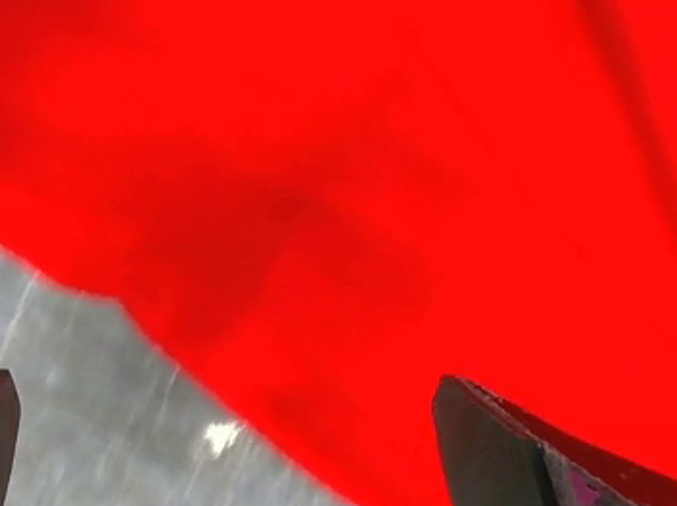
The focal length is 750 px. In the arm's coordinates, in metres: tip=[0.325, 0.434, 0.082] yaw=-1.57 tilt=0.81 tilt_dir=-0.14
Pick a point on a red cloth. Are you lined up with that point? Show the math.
Red cloth: at (397, 108)
Where the gripper would land, going straight down: (194, 351)
Offset right in the image ~ 0.058 m
Offset up in the image ~ 0.067 m
Image right, in the arm's axes = (cos(yaw), sin(yaw)) = (cos(-1.57), sin(-1.57)) = (0.001, -1.000)
Image up, in the arm's axes = (-sin(yaw), cos(yaw)) = (1.000, 0.001)
Move = offset right * image right + offset up * image up = 0.058 * (0.001, -1.000) + 0.067 * (1.000, 0.001) = (0.067, -0.058) m
New position = tip + move = (0.325, 0.434) + (0.067, -0.058) = (0.392, 0.376) m
Length of the move = sqrt(0.067**2 + (-0.058)**2) = 0.089 m
Lined up (within 0.02 m)? 0.089 >= 0.02, so no
